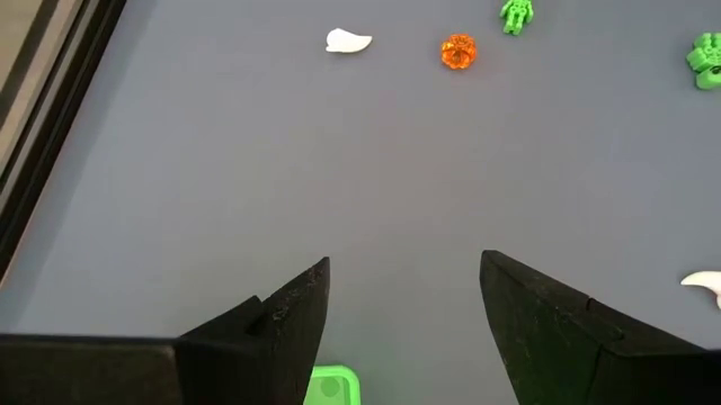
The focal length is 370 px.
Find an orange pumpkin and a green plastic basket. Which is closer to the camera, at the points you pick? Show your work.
Orange pumpkin: pixel (459, 45), depth ≈ 24.9 cm
Green plastic basket: pixel (329, 376), depth ≈ 17.1 cm
Comparison: 17.1 < 24.9
Answer: green plastic basket
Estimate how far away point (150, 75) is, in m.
0.278
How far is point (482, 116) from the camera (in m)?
0.245
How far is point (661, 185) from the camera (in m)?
0.225
